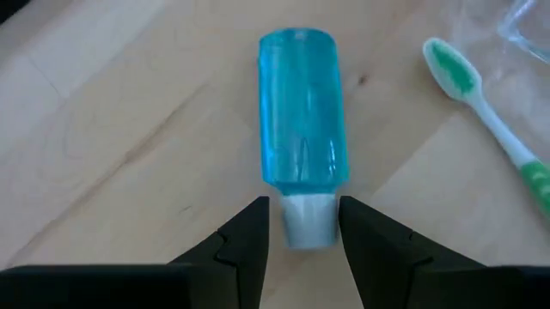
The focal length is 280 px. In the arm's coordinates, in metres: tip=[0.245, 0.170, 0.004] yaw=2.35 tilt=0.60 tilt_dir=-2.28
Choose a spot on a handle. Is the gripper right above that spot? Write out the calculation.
Handle: pixel (535, 172)
Going straight down, the gripper lands at: (303, 205)
Error right in the picture ≈ 0.093 m
Error up in the picture ≈ 0.012 m
Picture right, in the arm's axes = (cos(yaw), sin(yaw)) = (cos(2.35), sin(2.35)) = (-0.703, 0.711)
Picture up, in the arm's axes = (-sin(yaw), cos(yaw)) = (-0.711, -0.703)
Move = error right * picture right + error up * picture up = 0.093 * (-0.703, 0.711) + 0.012 * (-0.711, -0.703) = (-0.074, 0.058) m
New position = tip + move = (0.245, 0.170) + (-0.074, 0.058) = (0.171, 0.228) m
Length of the move = sqrt((-0.074)^2 + 0.058^2) = 0.094 m
Lined up (within 0.02 m)? 0.094 >= 0.02, so no
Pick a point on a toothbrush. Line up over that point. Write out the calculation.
Toothbrush: pixel (457, 76)
Going straight down, the gripper lands at: (303, 205)
Error right in the picture ≈ 0.068 m
Error up in the picture ≈ 0.054 m
Picture right, in the arm's axes = (cos(yaw), sin(yaw)) = (cos(2.35), sin(2.35)) = (-0.703, 0.711)
Picture up, in the arm's axes = (-sin(yaw), cos(yaw)) = (-0.711, -0.703)
Move = error right * picture right + error up * picture up = 0.068 * (-0.703, 0.711) + 0.054 * (-0.711, -0.703) = (-0.086, 0.010) m
New position = tip + move = (0.245, 0.170) + (-0.086, 0.010) = (0.159, 0.180) m
Length of the move = sqrt((-0.086)^2 + 0.010^2) = 0.087 m
Already lined up (within 0.02 m)? 0.087 >= 0.02, so no
